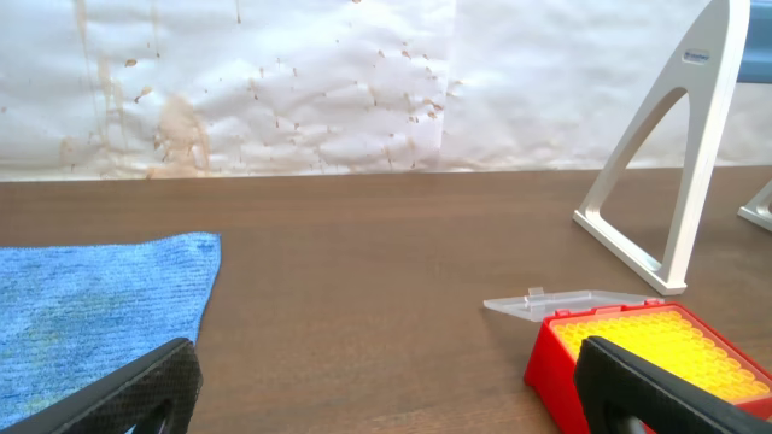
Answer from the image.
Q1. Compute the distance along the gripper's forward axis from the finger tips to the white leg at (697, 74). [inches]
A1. The white leg at (697, 74): 13.1 in.

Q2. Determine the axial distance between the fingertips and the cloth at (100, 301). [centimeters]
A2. Around 18.1 cm to go.

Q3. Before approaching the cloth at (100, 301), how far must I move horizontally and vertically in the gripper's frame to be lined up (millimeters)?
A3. In the gripper's frame, pointing the fingers straight at the cloth at (100, 301) calls for a shift of 254 mm left and 140 mm down.

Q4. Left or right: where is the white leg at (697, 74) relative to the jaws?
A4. Right, judging by the image.

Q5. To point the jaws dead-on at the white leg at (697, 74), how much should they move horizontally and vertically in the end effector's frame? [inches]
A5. Move the gripper 10.9 in right and 1.3 in up.

